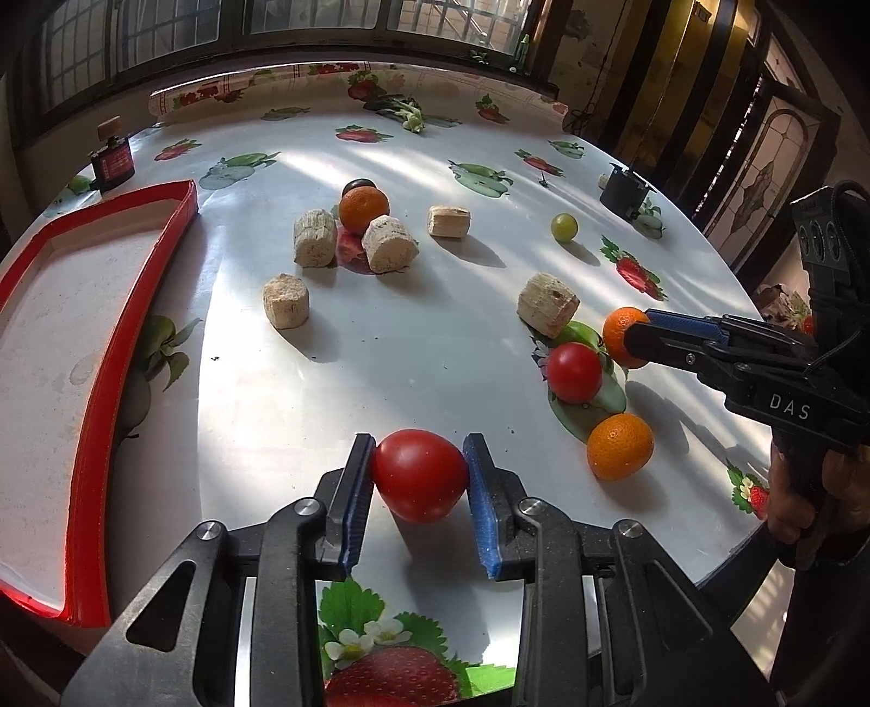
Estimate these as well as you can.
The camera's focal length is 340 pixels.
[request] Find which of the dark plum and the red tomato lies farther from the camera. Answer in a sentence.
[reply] The more distant is the dark plum.
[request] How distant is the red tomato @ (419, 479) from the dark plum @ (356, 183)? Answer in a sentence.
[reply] The distance is about 22.0 centimetres.
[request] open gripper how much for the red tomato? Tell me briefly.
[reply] 3.3 centimetres or so.
